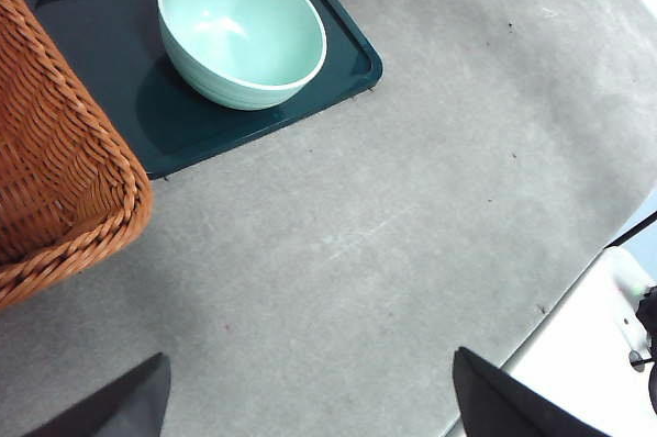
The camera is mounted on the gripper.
Along the image's vertical axis, the dark tray at (101, 23) is displaced from the wicker basket at (62, 189) in this direction: up.
The direction the wicker basket at (62, 189) must move sideways to be horizontally centred in the image is right.
To be horizontally centred in the photo, the dark tray at (101, 23) would need to move right.
